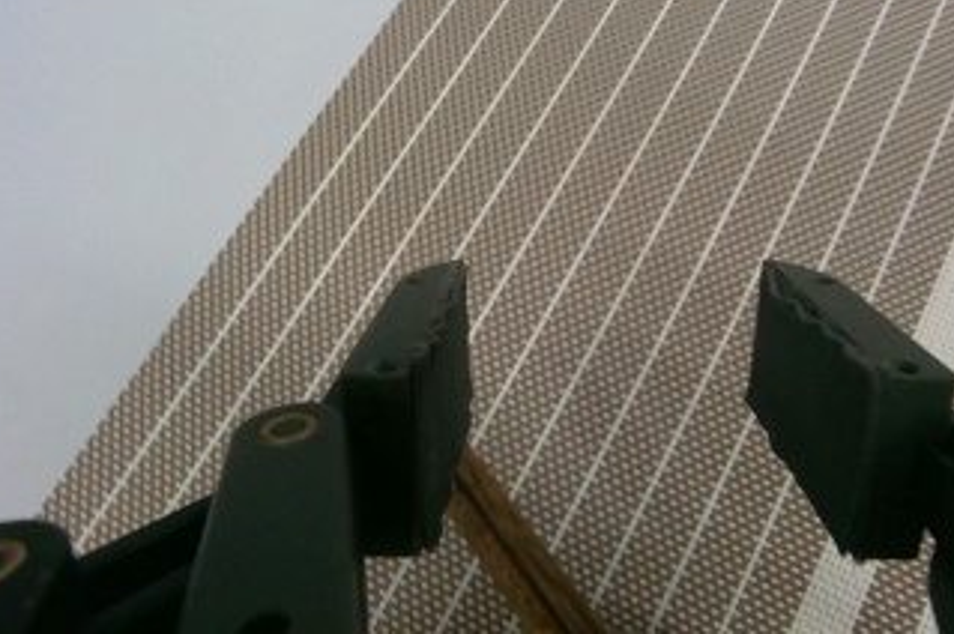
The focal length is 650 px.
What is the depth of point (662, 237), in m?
0.154
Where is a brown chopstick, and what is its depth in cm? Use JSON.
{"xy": [518, 563], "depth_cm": 13.4}
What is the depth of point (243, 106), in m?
0.165
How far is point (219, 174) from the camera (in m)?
0.160
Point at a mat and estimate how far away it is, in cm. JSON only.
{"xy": [761, 97], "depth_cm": 16.4}
